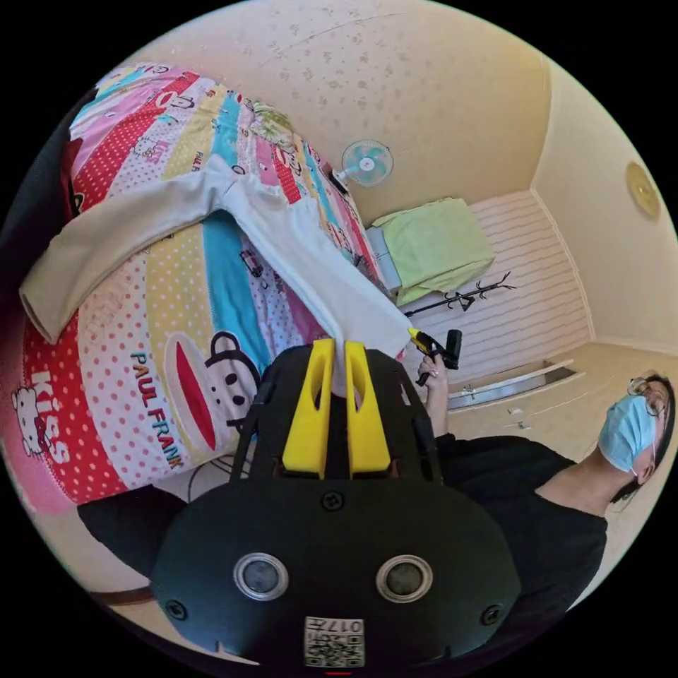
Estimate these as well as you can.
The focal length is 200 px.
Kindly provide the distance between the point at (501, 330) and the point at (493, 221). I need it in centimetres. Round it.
approx. 142 centimetres

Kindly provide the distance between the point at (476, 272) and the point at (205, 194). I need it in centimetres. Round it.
approx. 251 centimetres

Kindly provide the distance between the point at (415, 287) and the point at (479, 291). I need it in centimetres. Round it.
approx. 77 centimetres

